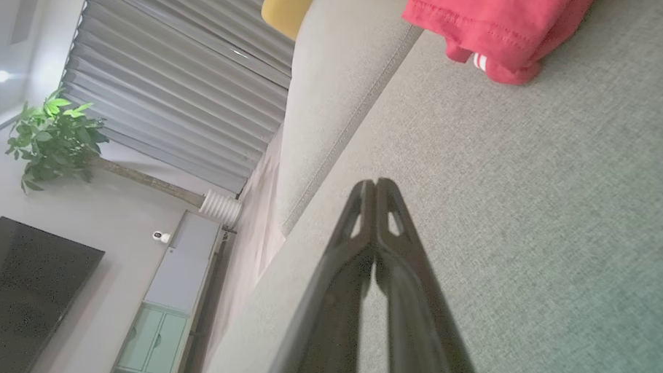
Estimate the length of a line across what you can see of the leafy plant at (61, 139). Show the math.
Real size: about 74.1 cm
Edges: (17, 159), (103, 122)
Apparent size = sqrt((103 - 17)^2 + (159 - 122)^2) = 94 px
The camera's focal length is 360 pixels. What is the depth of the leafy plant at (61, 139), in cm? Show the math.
Distance from the camera = focal length * real size / apparent size = 360 * 74.1 / 94 = 283.8 cm
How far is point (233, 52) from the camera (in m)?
3.682
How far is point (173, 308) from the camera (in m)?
2.387
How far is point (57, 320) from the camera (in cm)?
216.0
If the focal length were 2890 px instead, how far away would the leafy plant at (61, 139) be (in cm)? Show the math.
Distance from the camera = focal length * real size / apparent size = 2890 * 74.1 / 94 = 2278.2 cm
